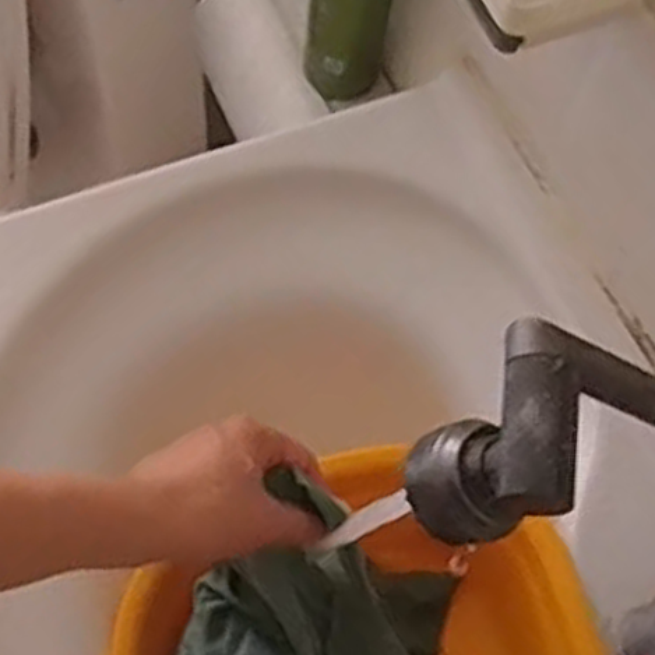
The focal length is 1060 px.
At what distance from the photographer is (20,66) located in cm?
108.0

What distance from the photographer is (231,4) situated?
971mm

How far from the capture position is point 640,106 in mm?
598

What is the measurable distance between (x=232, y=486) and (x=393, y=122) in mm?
366

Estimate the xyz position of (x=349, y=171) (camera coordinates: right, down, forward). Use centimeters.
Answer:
(1.6, -11.1, 76.0)

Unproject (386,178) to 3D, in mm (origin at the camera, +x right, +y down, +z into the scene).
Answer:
(42, -107, 766)

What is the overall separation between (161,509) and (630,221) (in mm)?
348

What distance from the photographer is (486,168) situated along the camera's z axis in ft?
2.535

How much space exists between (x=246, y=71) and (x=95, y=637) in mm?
580

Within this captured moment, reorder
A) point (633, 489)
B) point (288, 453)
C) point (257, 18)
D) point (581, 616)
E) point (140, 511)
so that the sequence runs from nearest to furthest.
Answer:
point (140, 511) → point (288, 453) → point (581, 616) → point (633, 489) → point (257, 18)

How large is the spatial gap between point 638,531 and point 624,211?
0.194 metres

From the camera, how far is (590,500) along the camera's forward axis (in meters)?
0.647

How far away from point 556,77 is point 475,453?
357 mm

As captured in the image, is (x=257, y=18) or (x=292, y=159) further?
(x=257, y=18)

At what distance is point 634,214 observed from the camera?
64.1 cm

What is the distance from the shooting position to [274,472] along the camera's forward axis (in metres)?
0.533

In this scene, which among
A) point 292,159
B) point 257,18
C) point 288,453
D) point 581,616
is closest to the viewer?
point 288,453

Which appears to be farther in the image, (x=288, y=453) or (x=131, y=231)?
(x=131, y=231)

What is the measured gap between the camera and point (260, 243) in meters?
0.736

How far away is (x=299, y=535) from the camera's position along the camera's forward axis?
0.522m

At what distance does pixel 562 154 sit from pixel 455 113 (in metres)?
0.112

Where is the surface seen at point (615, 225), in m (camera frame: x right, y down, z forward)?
(0.178, -0.063, 0.660)

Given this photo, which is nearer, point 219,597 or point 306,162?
point 219,597
